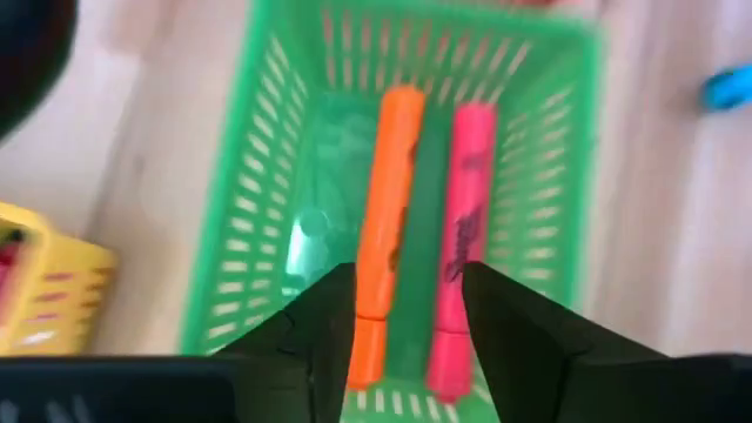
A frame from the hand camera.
How long would the orange marker located at (385, 223) be if I held it up to a ruler in metres? A rough figure will do.
about 0.12 metres
How about the orange marker located at (385, 223), does it exceed 0.03 metres across? Yes or no?
no
I'd like to know the distance between the orange marker located at (385, 223) and the pink marker located at (462, 235). Give it in metres. A rough figure will do.
about 0.03 metres
